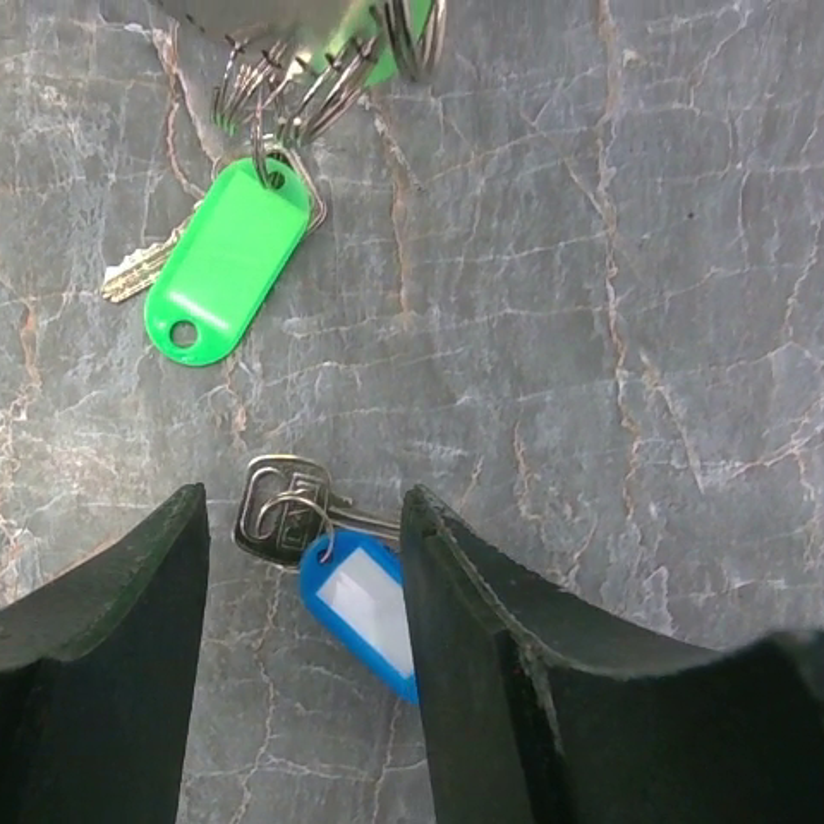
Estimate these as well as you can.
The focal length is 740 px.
If the picture loses rows of pixels from its bottom, does the green key at (246,230) outlast the blue key at (352,582)? Answer: Yes.
Would swinging the camera left bring the green key at (246,230) closer to the middle of the image? Answer: Yes.
